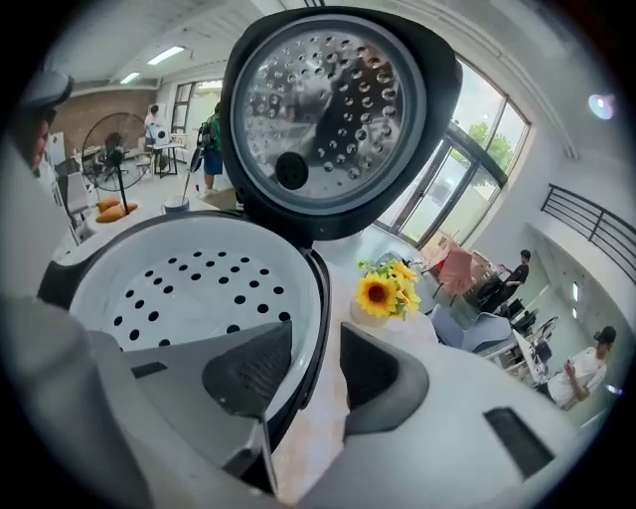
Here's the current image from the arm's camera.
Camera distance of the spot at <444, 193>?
2.50 metres

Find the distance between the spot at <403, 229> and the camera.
3.17 metres

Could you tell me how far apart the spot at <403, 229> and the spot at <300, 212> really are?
3.63 metres

